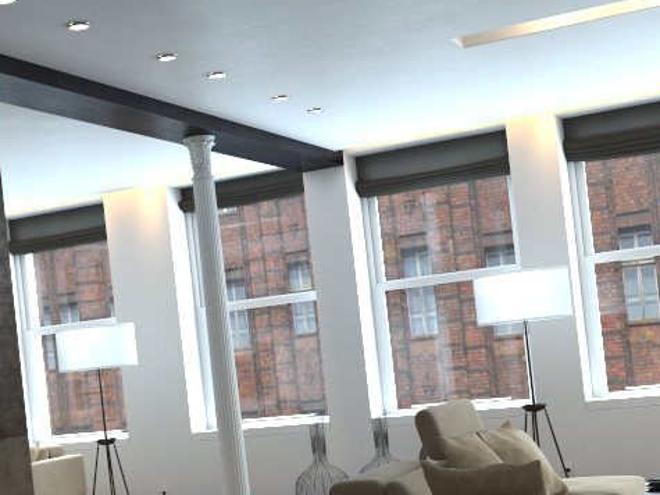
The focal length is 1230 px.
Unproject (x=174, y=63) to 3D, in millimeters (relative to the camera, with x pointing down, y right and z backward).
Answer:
(-1039, -885, -7041)

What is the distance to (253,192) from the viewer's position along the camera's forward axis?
11.4m

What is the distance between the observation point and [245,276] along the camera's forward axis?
11617 millimetres

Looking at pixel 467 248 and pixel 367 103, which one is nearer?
pixel 367 103

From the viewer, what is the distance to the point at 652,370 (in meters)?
10.2

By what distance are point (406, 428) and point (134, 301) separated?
2930 millimetres

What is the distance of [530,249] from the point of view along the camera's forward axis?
10247mm

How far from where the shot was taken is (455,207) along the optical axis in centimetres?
1089

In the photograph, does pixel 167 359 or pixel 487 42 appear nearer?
pixel 487 42

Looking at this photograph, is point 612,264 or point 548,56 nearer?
point 548,56

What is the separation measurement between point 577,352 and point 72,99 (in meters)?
4.85

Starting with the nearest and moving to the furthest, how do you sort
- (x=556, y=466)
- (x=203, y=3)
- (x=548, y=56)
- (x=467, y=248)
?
(x=203, y=3), (x=548, y=56), (x=556, y=466), (x=467, y=248)

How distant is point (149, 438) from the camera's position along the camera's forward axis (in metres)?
11.5

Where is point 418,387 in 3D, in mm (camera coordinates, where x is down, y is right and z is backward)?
(1234, 782, -10903)

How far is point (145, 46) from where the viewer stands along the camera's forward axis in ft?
21.7

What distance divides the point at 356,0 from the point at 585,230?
4752mm

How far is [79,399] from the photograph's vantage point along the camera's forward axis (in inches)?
481

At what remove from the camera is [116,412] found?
12058mm

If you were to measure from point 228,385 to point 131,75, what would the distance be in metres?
2.45

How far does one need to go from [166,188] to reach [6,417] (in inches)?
202

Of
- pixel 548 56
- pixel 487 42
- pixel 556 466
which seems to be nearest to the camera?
pixel 487 42

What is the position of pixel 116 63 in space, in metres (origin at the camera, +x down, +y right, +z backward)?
(-1.02, -1.19, -6.87)

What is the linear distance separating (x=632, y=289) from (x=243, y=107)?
376 cm
